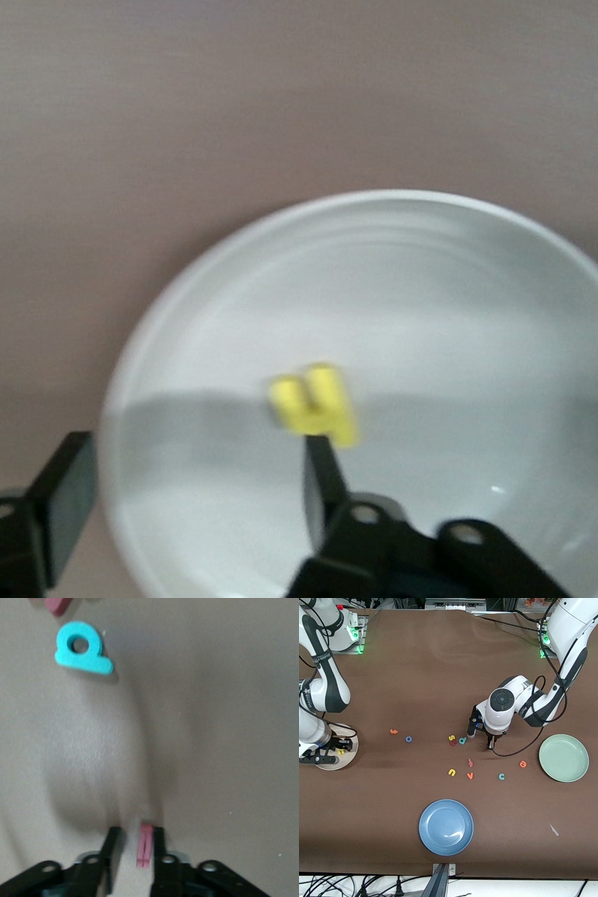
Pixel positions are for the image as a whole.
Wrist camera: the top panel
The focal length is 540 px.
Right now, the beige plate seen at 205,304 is 2 inches from the gripper tips.
